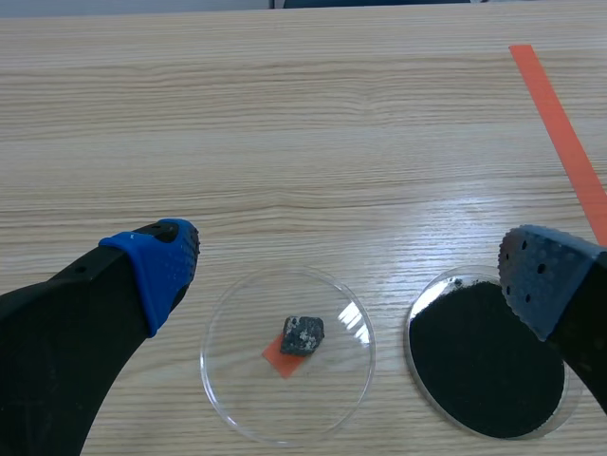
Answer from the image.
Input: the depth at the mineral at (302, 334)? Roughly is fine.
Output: Approximately 18 cm
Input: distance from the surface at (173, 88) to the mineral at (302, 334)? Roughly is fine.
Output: Approximately 22 cm
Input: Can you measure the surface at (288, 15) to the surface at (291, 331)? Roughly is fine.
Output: Approximately 29 cm
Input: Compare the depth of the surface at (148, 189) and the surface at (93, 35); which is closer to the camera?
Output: The surface at (148, 189)
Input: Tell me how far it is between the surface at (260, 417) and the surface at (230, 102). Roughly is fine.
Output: Approximately 22 cm
